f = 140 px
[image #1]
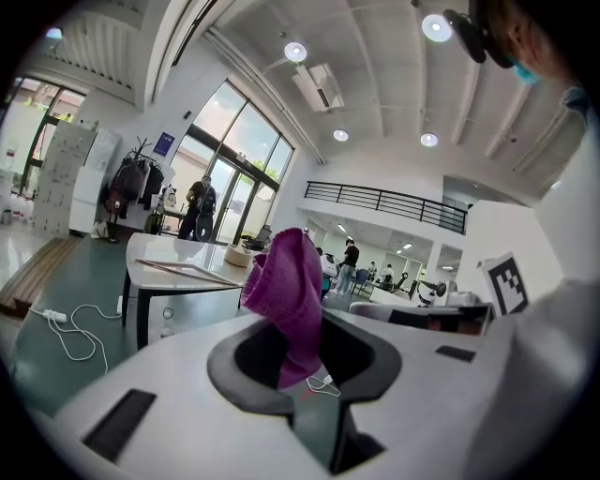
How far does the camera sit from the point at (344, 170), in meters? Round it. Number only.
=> 5.5
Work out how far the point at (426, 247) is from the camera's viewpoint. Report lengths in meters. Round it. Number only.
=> 4.6
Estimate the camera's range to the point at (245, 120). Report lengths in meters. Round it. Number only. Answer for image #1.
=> 3.4
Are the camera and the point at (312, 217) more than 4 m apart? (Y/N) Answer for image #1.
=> Y
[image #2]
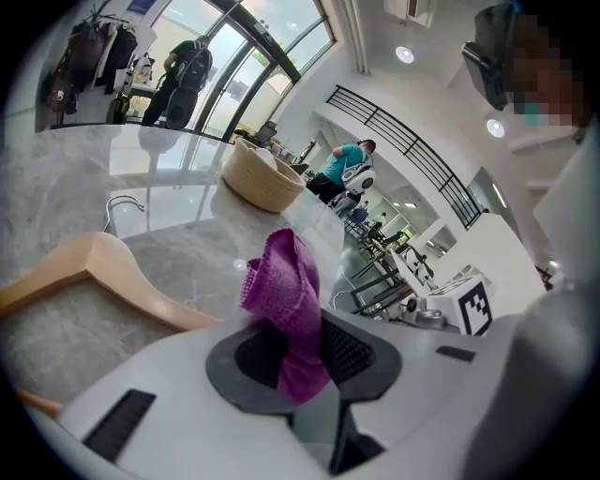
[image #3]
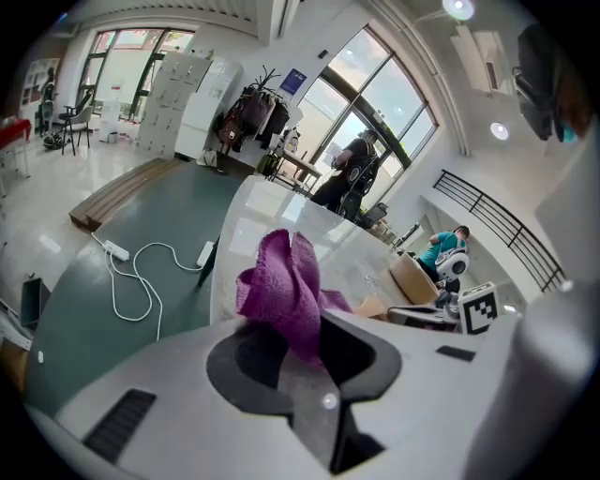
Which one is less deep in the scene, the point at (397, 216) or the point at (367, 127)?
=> point at (367, 127)
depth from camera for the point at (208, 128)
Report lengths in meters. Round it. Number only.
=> 1.6
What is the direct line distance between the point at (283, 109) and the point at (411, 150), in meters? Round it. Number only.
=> 4.0
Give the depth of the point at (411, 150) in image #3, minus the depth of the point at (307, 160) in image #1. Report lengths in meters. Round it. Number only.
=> -2.6
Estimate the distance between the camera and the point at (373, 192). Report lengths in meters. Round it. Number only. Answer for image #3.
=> 4.0
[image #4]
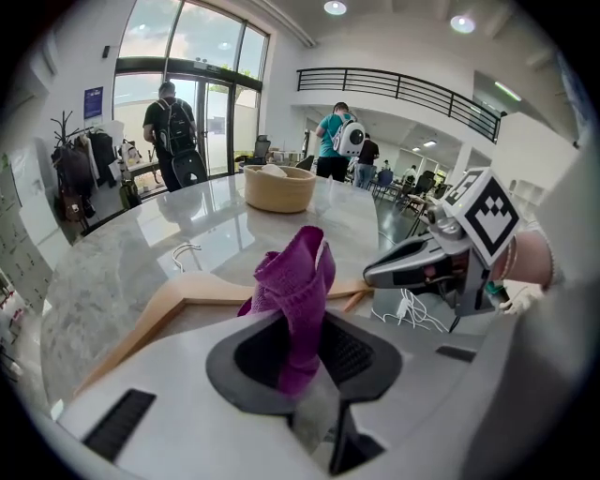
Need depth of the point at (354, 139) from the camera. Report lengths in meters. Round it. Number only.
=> 1.3
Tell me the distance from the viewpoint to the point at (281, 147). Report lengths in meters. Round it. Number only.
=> 4.3
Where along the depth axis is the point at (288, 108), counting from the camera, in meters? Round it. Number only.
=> 3.7
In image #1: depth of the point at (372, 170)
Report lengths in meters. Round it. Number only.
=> 4.9
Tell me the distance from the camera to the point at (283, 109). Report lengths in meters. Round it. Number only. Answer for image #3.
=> 1.9
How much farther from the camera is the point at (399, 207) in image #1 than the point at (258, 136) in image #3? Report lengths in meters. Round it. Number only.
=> 2.2
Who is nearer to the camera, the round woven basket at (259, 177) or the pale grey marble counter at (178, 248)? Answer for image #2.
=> pale grey marble counter
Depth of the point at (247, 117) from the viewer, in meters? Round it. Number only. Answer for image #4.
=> 3.1
